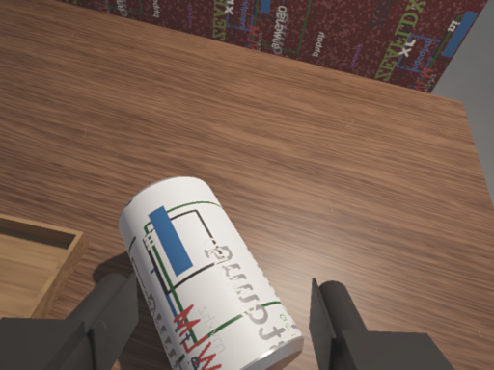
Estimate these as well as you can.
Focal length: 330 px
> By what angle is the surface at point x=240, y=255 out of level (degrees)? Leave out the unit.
37
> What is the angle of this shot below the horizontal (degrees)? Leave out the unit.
48
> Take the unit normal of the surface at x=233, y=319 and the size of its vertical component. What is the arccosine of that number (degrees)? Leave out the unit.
4
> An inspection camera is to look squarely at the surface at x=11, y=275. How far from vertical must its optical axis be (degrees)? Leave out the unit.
0
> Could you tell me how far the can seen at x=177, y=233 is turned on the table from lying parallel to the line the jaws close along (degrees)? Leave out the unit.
58
